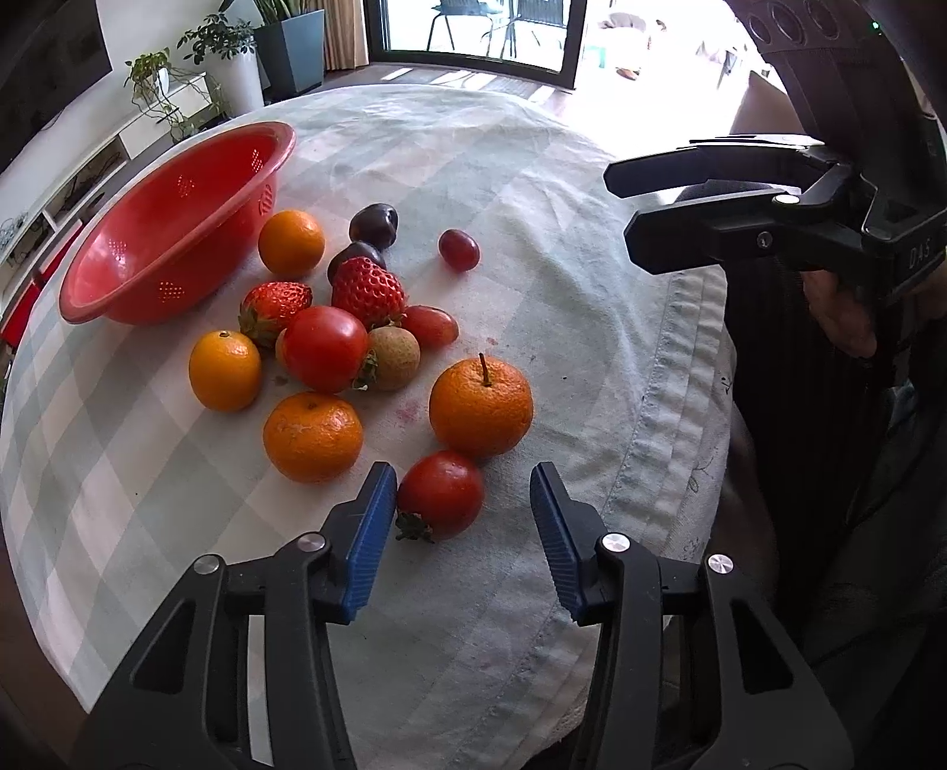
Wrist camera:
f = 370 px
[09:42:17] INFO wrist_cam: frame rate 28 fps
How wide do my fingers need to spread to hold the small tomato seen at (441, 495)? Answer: 1.1 inches
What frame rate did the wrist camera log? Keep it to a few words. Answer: 28 fps
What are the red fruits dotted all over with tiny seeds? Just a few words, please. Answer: Strawberries
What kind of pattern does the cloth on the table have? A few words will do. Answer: Pale checks
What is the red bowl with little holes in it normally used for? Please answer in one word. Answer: Draining
